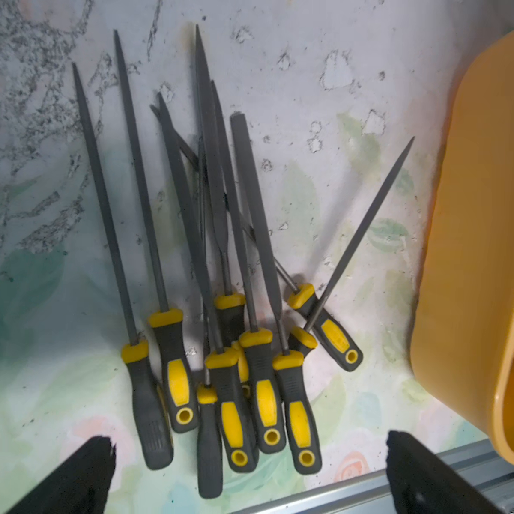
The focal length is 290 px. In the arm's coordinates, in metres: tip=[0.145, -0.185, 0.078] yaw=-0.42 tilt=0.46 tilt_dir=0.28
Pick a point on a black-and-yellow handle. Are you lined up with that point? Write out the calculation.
Black-and-yellow handle: pixel (147, 397)
Going straight down, the gripper lands at: (214, 359)
Offset right in the picture ≈ -0.031 m
Offset up in the picture ≈ -0.014 m
Picture right, in the arm's axes = (cos(yaw), sin(yaw)) = (cos(-0.42), sin(-0.42)) = (0.913, -0.408)
Picture up, in the arm's axes = (-sin(yaw), cos(yaw)) = (0.408, 0.913)
Move = offset right × picture right + offset up × picture up = -0.031 × (0.913, -0.408) + (-0.014) × (0.408, 0.913) = (-0.034, 0.000) m
New position = tip + move = (0.145, -0.185) + (-0.034, 0.000) = (0.111, -0.185) m
Distance to move = √((-0.034)² + 0.000²) = 0.034 m
Lined up (within 0.02 m)? 0.034 ≥ 0.02, so no
